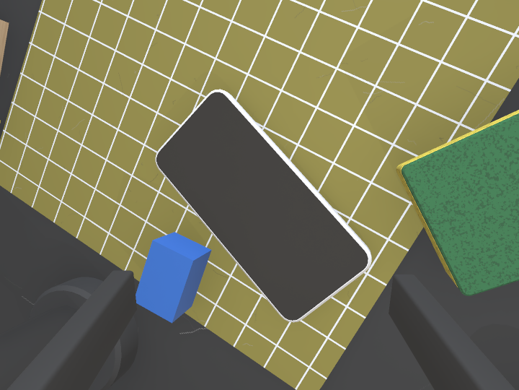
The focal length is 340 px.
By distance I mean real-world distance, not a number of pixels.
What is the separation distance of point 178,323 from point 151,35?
0.210 meters

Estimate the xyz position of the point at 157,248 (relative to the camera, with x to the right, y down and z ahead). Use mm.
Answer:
(-66, 35, 223)

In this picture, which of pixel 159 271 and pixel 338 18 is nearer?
pixel 338 18

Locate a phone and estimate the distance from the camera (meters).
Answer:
(261, 208), 0.220 meters

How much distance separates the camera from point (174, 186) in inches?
9.33

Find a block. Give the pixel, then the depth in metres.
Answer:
(171,276), 0.222 metres

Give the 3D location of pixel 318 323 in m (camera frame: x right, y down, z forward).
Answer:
(0.039, 0.084, 0.225)

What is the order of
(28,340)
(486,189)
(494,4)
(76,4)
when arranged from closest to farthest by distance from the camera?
(486,189) < (494,4) < (28,340) < (76,4)

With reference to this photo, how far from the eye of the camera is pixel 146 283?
0.228 m

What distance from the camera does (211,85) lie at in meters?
0.231

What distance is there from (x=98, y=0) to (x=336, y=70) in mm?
182

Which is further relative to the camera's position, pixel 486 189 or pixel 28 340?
pixel 28 340

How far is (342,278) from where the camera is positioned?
0.686 feet

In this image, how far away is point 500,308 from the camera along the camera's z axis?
0.196 metres

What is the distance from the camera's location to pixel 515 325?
194 mm

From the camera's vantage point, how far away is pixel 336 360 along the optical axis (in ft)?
0.733

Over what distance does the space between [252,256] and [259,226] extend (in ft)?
0.069

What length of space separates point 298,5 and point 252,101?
0.208 ft

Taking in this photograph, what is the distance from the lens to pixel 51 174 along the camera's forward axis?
27.8cm
